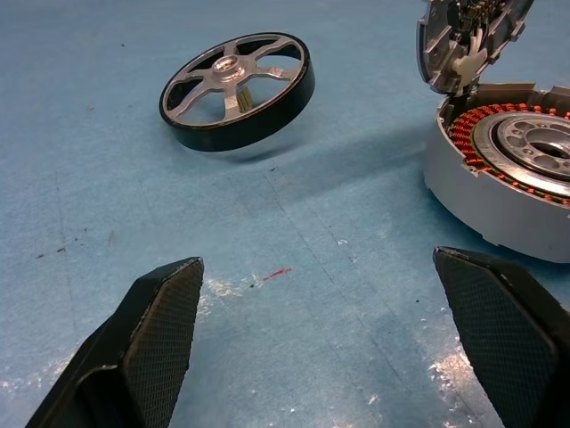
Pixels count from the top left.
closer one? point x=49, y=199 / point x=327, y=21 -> point x=49, y=199
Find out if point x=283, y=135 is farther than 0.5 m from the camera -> no
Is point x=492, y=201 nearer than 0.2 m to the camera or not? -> yes
